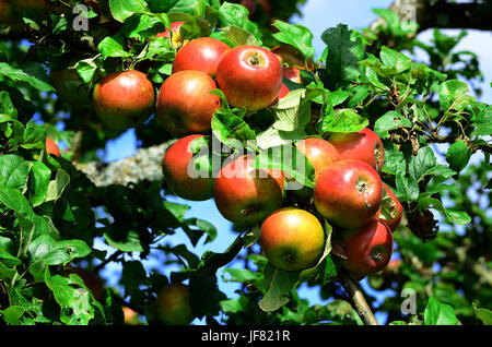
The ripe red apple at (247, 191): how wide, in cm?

6.6 cm

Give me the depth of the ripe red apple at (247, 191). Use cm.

85.2 cm

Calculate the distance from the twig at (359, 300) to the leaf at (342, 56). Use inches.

11.5 in

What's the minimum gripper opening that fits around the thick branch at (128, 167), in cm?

4.0 cm

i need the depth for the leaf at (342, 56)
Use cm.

99.0 cm

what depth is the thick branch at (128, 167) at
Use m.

1.515 m

